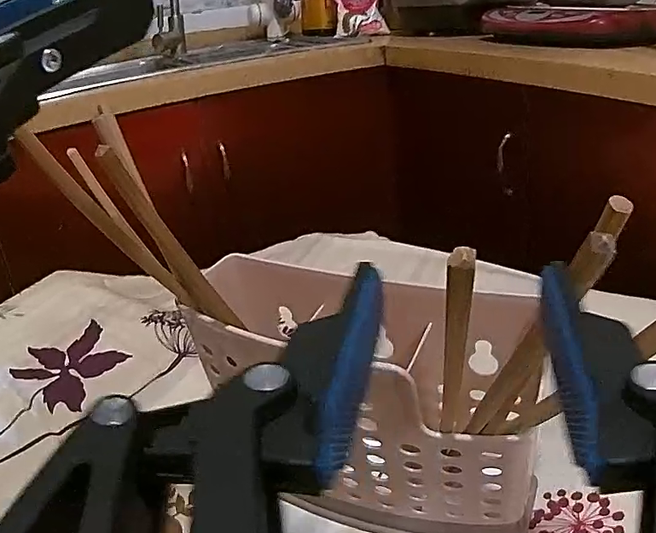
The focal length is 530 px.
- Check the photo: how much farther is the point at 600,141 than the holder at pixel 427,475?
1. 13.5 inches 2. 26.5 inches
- 1
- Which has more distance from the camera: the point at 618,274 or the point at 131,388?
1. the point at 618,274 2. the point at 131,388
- 1
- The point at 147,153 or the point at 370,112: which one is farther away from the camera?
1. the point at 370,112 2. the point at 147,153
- 1
